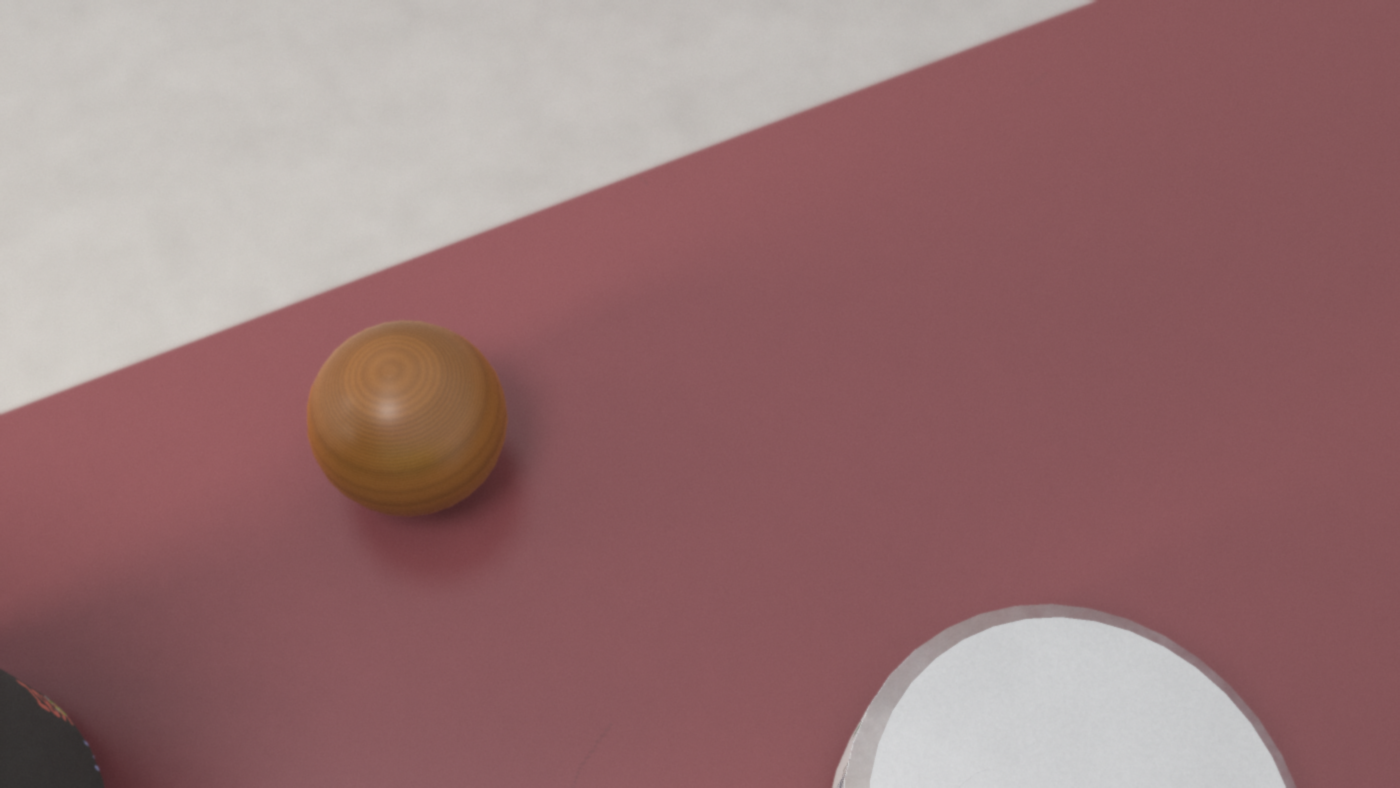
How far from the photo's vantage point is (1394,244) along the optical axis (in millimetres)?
330

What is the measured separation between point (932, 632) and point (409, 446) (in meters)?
0.119

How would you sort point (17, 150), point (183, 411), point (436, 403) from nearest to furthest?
1. point (436, 403)
2. point (183, 411)
3. point (17, 150)

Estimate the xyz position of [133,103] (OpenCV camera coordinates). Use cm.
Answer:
(-55.7, -28.6, 123.8)

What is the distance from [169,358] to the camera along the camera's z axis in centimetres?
30.3

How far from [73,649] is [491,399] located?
0.104m

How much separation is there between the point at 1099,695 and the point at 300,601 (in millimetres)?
167

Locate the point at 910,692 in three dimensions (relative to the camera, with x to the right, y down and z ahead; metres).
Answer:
(0.039, 0.056, 0.234)

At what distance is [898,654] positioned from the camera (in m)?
0.274

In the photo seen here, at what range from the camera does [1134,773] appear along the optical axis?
22.8cm

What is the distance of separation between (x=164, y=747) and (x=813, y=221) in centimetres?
19.5

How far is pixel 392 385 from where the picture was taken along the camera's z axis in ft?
0.832

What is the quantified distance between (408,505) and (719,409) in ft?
0.257

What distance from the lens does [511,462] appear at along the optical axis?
0.960 ft

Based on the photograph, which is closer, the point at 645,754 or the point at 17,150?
the point at 645,754

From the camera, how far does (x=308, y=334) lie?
1.008ft

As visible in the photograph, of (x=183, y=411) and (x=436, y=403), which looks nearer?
(x=436, y=403)

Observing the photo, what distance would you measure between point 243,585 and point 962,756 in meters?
0.157

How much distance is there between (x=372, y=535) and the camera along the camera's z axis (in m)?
0.283

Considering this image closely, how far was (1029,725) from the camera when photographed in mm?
232

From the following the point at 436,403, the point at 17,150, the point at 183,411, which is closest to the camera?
the point at 436,403

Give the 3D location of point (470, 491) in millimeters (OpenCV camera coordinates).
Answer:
(-49, 21, 271)
